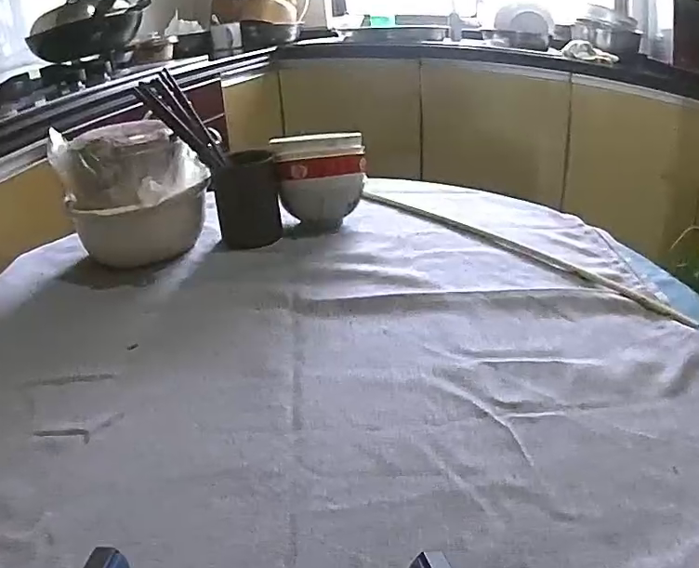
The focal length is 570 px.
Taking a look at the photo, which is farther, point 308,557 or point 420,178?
point 420,178

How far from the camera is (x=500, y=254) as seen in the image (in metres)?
0.65

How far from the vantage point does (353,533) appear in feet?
1.00

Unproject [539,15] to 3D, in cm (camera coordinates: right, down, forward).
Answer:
(58.6, -82.9, 153.0)

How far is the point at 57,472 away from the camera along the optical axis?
345 millimetres

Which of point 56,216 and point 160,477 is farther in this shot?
point 56,216

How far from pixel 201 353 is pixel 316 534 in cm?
21.9

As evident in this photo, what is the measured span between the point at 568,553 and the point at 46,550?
0.32 metres

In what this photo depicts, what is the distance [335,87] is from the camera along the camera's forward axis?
65.63 inches

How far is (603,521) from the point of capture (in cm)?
30.9

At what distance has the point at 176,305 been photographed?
552 mm

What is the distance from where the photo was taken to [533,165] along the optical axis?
159.3cm

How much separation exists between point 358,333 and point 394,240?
8.36 inches

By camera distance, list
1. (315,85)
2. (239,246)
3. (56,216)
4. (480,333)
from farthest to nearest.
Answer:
1. (315,85)
2. (56,216)
3. (239,246)
4. (480,333)

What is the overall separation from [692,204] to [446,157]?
75.5 centimetres

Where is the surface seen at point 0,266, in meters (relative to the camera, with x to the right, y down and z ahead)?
(-0.519, -0.049, 0.752)

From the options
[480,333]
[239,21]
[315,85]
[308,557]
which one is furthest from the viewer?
[239,21]

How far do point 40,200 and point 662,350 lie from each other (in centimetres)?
87.6

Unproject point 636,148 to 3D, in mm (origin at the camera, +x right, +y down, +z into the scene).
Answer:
(826, -424, 1477)

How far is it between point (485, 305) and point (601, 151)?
47.86 inches

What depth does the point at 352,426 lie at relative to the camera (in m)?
0.39

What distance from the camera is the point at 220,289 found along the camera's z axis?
0.58 m

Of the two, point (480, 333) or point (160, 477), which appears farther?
point (480, 333)
